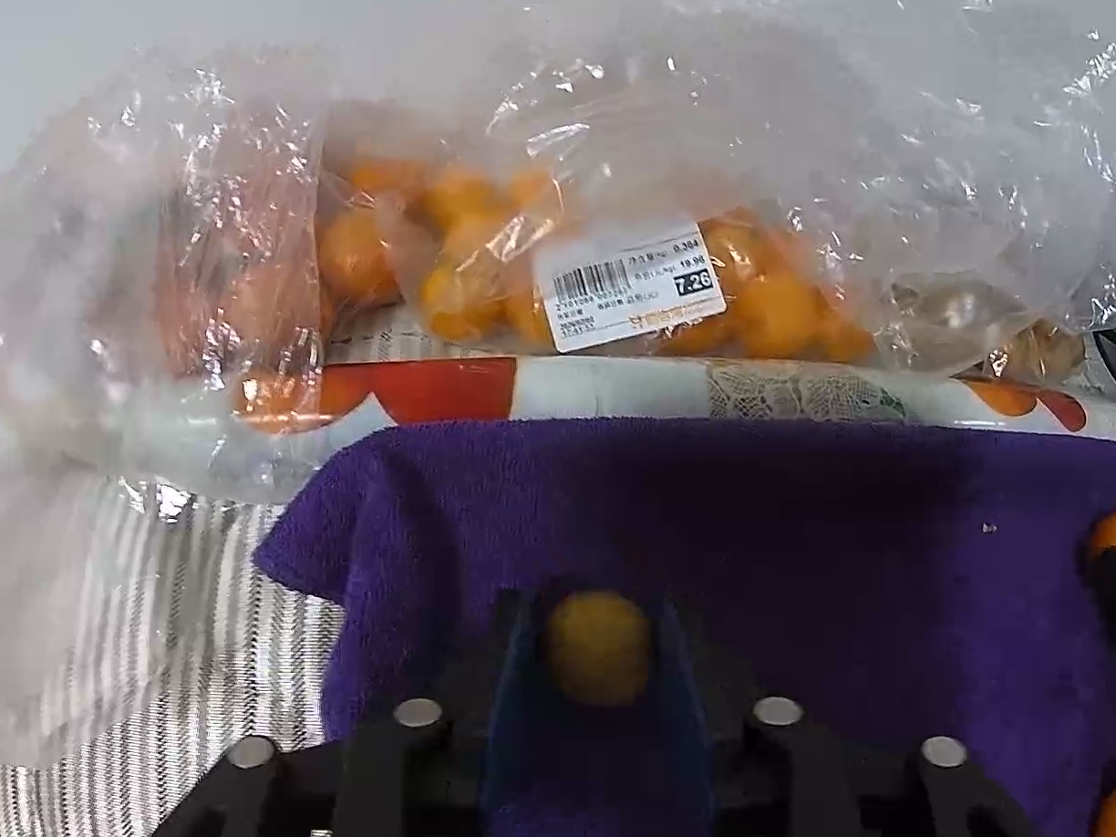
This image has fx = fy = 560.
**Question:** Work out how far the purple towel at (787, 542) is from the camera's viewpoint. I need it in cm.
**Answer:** Around 15.1 cm

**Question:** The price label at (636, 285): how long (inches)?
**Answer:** Around 2.3 in

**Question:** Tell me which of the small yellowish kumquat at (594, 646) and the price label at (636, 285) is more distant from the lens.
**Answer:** The price label

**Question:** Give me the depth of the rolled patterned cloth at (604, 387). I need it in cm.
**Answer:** Around 14.9 cm

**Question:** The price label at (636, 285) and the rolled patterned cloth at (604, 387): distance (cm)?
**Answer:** Around 4.7 cm

